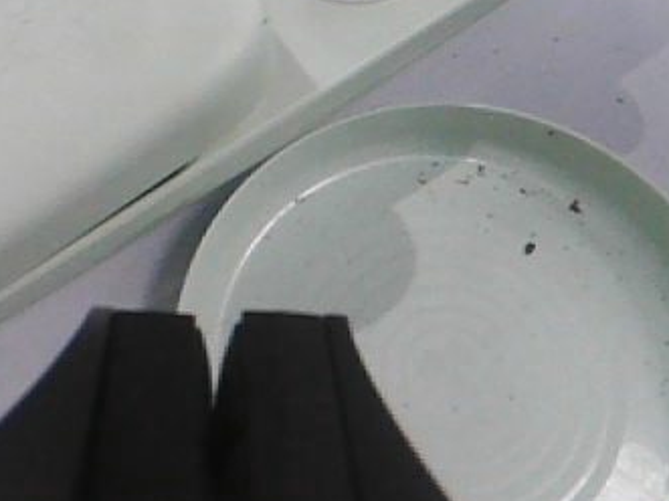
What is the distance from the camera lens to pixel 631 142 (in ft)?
1.24

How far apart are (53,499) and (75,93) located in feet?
0.61

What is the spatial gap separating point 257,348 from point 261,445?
18 mm

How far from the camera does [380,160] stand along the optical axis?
0.36 metres

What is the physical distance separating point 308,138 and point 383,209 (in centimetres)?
3.8

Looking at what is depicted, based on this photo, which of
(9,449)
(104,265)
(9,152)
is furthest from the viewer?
(104,265)

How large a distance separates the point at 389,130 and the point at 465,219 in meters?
0.04

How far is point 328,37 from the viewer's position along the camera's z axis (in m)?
0.31

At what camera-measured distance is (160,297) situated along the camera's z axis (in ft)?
1.12

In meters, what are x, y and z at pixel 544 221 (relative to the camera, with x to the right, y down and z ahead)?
(0.073, -0.011, 0.361)

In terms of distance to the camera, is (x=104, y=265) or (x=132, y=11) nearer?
(x=132, y=11)

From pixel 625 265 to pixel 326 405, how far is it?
0.914 ft

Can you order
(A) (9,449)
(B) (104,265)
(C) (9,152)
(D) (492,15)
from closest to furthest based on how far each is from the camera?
(A) (9,449), (C) (9,152), (B) (104,265), (D) (492,15)

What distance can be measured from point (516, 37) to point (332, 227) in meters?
0.11

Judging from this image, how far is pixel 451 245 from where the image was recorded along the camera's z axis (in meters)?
0.35

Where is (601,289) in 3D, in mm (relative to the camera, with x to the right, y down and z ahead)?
(90, 13, 355)

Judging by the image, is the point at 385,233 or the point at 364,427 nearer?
the point at 364,427

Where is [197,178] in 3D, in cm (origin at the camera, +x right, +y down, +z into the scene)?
(-4.2, -2.2, 29.8)

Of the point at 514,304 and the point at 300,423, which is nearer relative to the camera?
the point at 300,423

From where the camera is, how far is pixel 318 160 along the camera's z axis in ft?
1.14

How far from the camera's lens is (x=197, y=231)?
0.35m

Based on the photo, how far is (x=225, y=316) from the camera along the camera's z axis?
1.110 feet

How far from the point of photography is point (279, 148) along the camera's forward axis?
335mm
